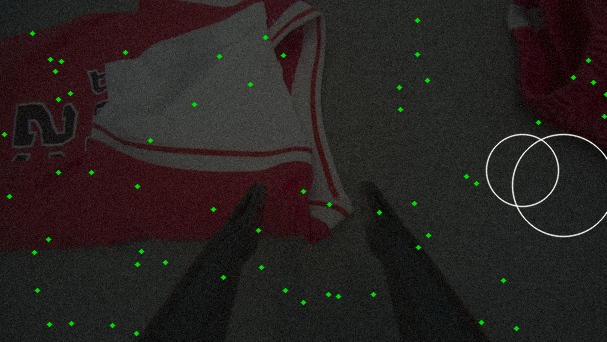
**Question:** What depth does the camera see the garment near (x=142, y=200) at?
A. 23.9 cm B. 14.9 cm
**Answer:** B.

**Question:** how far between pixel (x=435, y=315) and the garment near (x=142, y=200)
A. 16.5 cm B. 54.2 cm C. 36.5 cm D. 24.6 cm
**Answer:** A.

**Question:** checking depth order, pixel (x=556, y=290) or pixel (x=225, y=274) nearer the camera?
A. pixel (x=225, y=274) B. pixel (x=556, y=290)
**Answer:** A.

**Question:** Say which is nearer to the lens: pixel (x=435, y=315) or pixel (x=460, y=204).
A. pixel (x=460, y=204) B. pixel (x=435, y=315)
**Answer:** B.

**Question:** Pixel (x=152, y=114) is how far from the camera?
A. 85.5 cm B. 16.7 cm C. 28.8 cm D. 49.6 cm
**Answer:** B.

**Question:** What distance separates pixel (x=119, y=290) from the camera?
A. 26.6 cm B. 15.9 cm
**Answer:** B.

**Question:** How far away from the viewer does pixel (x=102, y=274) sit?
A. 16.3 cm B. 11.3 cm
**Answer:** A.

